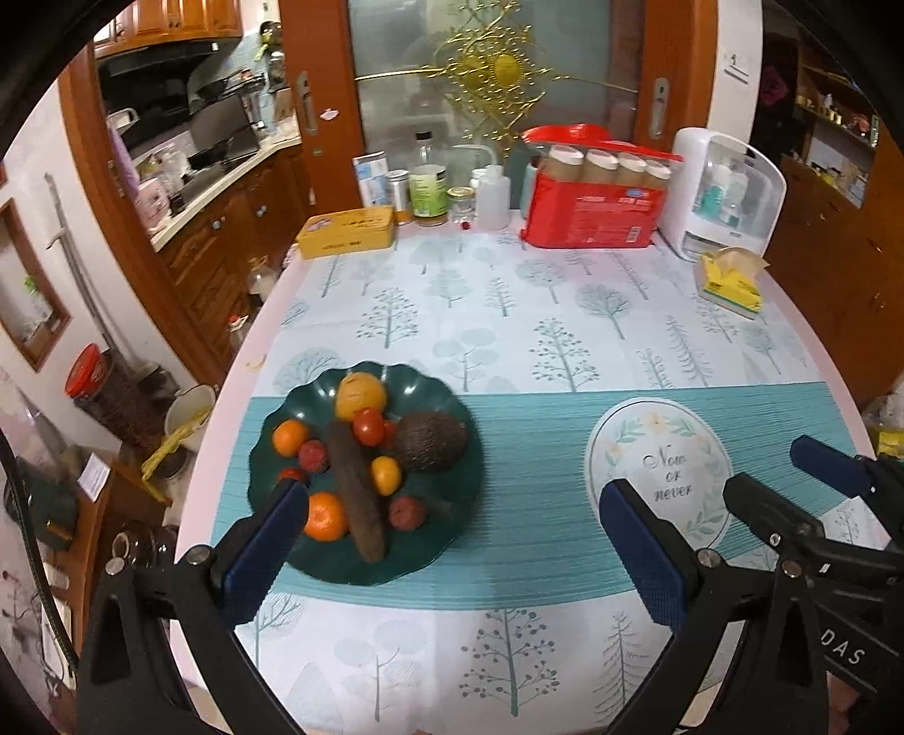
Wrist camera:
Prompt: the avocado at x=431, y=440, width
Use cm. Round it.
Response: 7 cm.

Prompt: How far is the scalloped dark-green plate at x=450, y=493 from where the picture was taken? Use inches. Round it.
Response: 12 in.

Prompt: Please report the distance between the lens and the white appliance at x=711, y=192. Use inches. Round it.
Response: 20 in.

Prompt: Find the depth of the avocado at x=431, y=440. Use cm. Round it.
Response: 29 cm.

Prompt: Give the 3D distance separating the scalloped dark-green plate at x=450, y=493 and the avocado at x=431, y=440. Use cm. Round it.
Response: 6 cm.

